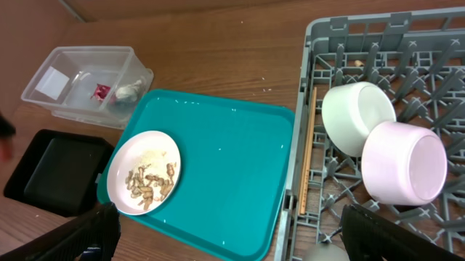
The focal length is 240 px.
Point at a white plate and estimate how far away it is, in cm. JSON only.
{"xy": [152, 141], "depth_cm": 55.4}
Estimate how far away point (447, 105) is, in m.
0.391
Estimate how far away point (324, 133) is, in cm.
43.5
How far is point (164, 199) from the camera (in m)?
0.471
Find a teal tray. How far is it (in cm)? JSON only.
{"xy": [231, 133], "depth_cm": 50.5}
